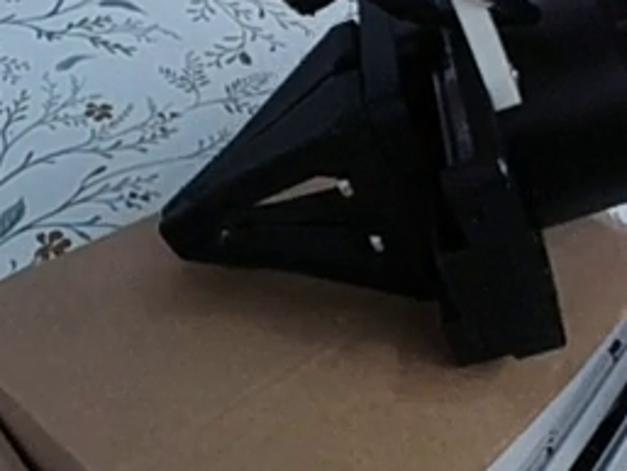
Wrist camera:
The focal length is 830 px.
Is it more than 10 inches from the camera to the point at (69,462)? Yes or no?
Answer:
No.
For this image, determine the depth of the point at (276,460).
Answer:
Approx. 18.5 centimeters.
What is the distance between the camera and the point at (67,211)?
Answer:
Approx. 34.0 centimeters.
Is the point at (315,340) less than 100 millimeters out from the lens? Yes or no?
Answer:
No.
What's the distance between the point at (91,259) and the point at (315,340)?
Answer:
Approx. 7.5 centimeters.
